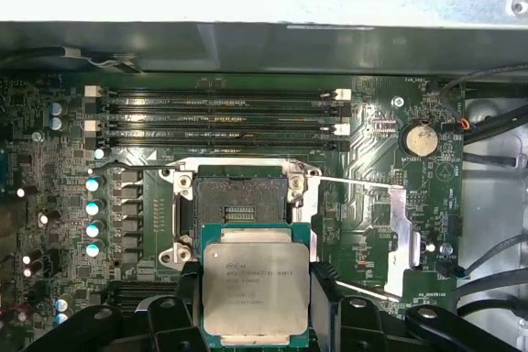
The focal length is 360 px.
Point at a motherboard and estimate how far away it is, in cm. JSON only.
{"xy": [121, 169], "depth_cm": 23.3}
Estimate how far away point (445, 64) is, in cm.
19.5
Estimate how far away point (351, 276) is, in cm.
23.7
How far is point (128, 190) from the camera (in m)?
0.23
